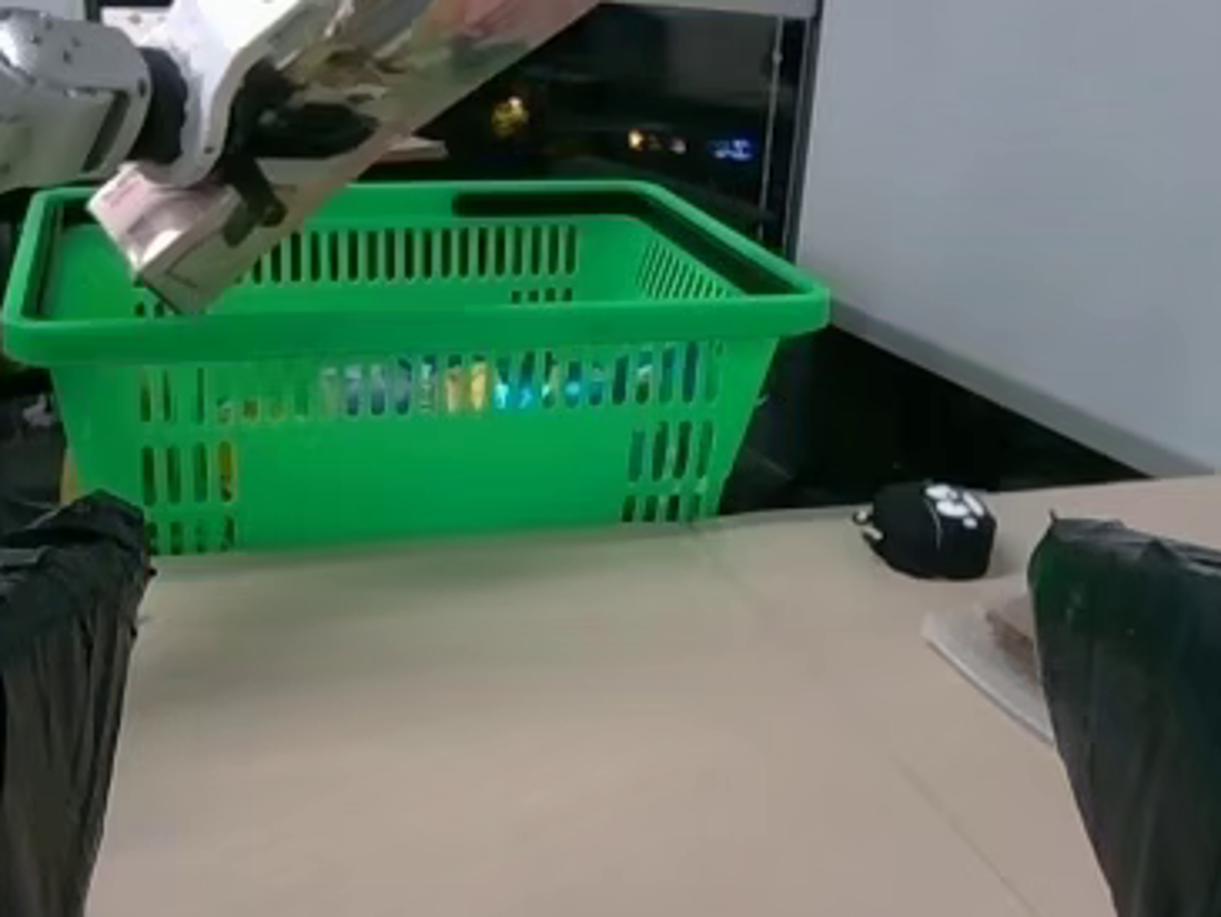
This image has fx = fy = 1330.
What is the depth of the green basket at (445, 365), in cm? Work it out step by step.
Physical size ≈ 34.4 cm
Edges: (52, 372), (771, 360)
Size in the image = sqrt((771 - 52)^2 + (372 - 360)^2) = 719 px
Depth = focal length * physical size / size in the image = 1330 * 34.4 / 719 = 63.6 cm
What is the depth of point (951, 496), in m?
0.636
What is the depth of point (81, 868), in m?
0.085
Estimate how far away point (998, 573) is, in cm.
62.4
